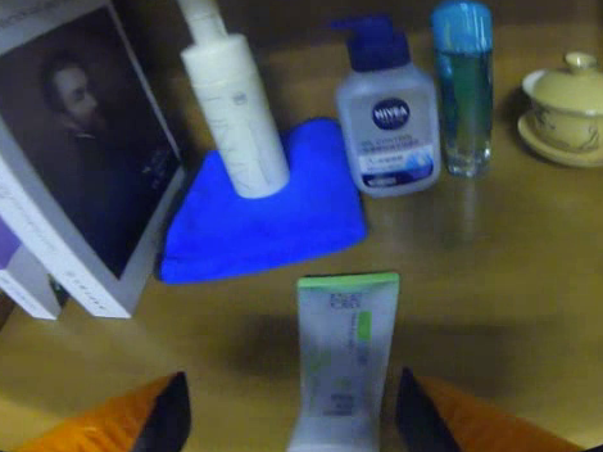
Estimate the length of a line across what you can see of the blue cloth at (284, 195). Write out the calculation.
Real size ~ 12.9 cm
Edges: (168, 230), (350, 177)
Apparent size = sqrt((350 - 168)**2 + (230 - 177)**2) = 190 px
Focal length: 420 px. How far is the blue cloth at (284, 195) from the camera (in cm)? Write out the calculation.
Distance = focal length * real size / apparent size = 420 * 12.9 / 190 = 28.5 cm
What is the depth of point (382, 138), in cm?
24.6
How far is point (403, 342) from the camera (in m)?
0.201
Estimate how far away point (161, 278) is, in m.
0.279
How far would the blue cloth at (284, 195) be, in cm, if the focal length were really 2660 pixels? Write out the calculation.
Distance = focal length * real size / apparent size = 2660 * 12.9 / 190 = 180.6 cm
